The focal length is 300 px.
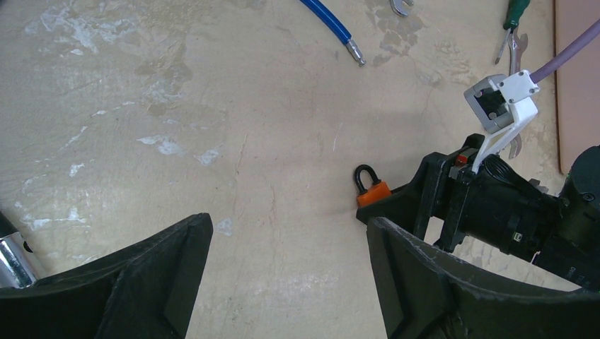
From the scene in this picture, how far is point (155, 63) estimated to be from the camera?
27.7cm

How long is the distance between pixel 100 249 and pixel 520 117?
34.8cm

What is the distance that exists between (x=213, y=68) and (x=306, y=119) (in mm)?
110

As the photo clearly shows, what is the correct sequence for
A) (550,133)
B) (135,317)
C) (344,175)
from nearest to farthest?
(135,317) < (344,175) < (550,133)

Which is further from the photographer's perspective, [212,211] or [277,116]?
[277,116]

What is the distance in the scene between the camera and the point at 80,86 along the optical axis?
0.252 meters

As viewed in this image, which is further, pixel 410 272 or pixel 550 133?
pixel 550 133

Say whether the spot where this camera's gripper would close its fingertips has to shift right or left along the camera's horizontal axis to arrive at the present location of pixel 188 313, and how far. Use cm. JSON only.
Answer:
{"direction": "left", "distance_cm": 3.9}

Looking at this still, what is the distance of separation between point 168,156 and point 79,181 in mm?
71

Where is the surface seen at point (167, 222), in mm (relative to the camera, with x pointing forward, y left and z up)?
(276, 125, -46)

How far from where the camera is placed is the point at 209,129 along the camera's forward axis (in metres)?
0.295

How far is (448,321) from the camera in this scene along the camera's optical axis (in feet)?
0.226

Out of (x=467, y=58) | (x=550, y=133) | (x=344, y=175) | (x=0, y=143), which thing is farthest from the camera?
(x=550, y=133)

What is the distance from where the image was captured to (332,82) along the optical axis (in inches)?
14.02

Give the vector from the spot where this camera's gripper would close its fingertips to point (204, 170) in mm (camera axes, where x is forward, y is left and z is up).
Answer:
(143, 89, 26)

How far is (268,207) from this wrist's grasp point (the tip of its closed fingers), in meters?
0.171

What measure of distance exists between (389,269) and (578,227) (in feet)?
0.511

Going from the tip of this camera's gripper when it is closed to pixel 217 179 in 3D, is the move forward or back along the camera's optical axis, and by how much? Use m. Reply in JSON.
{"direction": "forward", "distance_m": 0.148}

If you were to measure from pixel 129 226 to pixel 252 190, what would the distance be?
114 mm

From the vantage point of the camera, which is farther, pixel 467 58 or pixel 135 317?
pixel 467 58

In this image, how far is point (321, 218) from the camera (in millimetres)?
342

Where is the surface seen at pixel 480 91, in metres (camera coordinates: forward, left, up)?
(0.231, -0.134, 0.062)

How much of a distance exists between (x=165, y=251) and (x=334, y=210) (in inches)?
10.35

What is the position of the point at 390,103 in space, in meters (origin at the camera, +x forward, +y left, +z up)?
(0.391, -0.110, 0.089)

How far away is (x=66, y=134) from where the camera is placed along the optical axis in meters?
0.247

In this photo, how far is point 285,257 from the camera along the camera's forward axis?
1.055ft

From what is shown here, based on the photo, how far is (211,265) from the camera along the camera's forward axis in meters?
0.290
